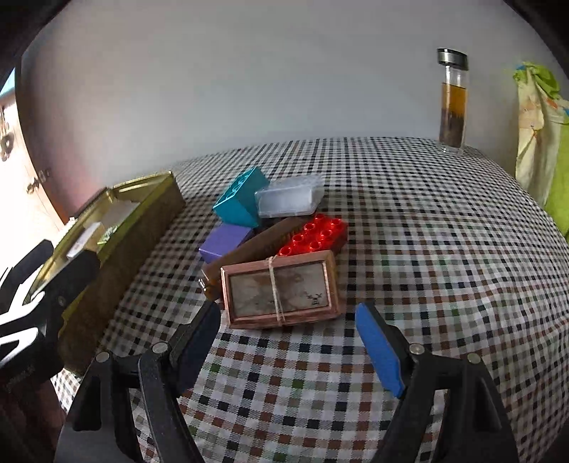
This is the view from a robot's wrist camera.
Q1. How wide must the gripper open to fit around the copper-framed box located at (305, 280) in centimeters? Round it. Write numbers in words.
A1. four centimetres

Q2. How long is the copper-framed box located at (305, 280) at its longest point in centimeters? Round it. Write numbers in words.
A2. seven centimetres

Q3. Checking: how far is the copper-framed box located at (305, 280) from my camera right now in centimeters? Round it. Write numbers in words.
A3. thirteen centimetres

